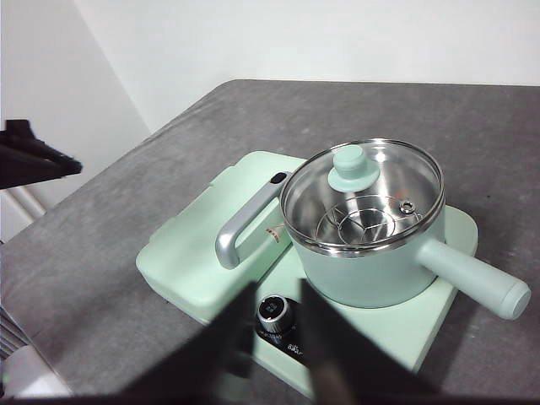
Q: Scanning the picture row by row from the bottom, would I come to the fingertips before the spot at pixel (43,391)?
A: no
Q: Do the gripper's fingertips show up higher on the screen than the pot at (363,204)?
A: no
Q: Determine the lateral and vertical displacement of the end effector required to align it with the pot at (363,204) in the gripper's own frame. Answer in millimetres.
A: right by 82, down by 61
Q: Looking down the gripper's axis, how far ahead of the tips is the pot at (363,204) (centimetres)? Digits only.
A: 23.1
